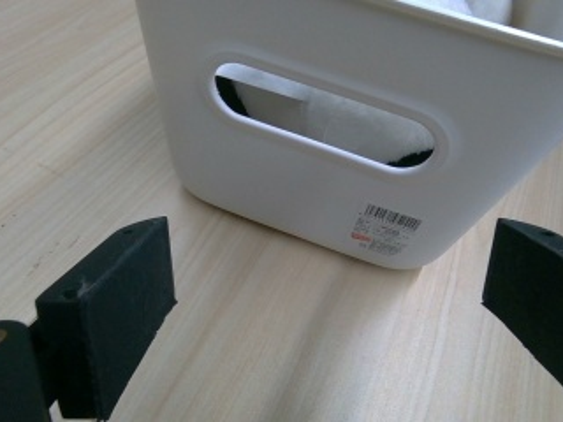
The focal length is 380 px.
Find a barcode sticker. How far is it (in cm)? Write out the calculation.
Pixel: (384, 229)
Opposite edges: (355, 221), (408, 239)
Size in the image = √((408 − 355)² + (239 − 221)²) = 56 px
Real size ≈ 2.8 cm
Depth = focal length × real size / size in the image = 380 × 2.8 / 56 = 19.0 cm
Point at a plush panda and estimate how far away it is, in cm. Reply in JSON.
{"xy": [373, 134], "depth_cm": 20.1}
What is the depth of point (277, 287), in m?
0.21
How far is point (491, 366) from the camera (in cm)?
19.9
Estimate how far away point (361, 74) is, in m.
0.13
